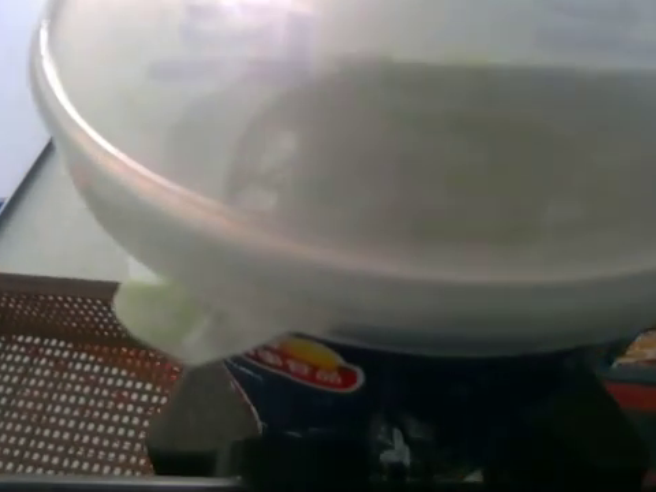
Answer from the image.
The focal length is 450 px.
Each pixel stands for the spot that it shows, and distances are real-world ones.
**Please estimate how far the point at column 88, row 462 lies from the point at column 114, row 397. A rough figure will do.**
6 cm

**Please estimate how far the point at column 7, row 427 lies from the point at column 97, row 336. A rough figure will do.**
11 cm

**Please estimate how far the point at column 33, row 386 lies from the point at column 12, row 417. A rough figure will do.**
3 cm

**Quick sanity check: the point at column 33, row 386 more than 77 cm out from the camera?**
no

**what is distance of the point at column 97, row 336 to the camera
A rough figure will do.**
45 cm

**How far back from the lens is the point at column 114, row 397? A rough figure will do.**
44 cm

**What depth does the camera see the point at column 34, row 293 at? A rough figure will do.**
43 cm

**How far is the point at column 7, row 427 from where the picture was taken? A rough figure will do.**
43 cm

